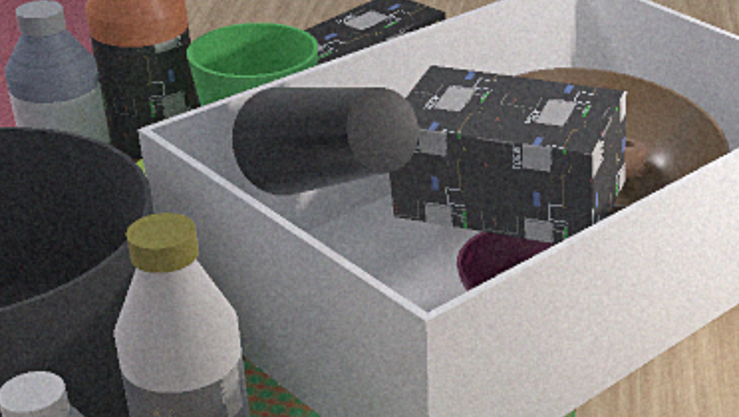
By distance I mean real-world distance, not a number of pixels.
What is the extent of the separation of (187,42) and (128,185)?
20.3 cm

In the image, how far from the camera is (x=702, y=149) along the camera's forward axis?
0.89m

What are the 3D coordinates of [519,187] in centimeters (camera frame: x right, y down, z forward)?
(8.6, -1.2, 74.3)

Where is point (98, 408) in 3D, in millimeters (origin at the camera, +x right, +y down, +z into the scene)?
(-144, 108, 720)

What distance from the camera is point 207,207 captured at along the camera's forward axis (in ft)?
2.52

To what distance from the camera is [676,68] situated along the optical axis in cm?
94.6

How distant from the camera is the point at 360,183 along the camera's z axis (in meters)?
0.93

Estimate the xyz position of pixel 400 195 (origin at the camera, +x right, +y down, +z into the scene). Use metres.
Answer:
(0.019, -0.008, 0.782)

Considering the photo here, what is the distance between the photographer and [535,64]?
1.00 metres

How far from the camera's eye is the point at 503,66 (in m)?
0.98

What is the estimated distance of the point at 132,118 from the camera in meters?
0.97

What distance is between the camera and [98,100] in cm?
94.7

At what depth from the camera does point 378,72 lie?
0.90 meters
